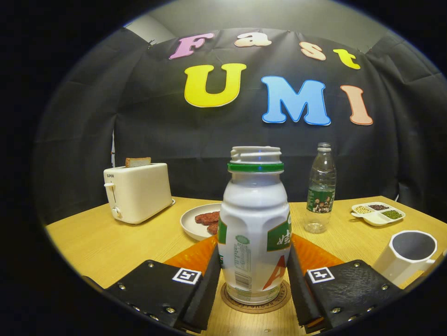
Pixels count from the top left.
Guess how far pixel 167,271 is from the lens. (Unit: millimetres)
65 mm
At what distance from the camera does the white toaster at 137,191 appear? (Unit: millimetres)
348 mm
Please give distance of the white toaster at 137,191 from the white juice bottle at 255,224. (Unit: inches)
14.2 in
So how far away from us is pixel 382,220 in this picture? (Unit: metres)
0.209 m
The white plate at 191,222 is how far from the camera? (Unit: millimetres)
331 mm
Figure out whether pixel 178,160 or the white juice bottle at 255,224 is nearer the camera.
the white juice bottle at 255,224
